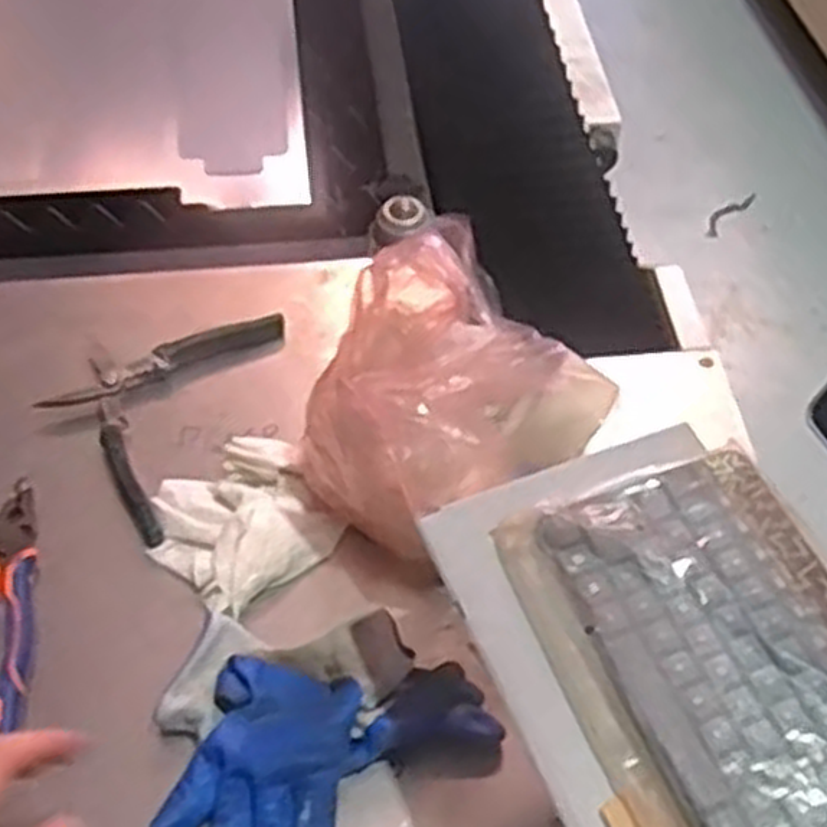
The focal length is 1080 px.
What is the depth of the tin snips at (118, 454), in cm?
86.2
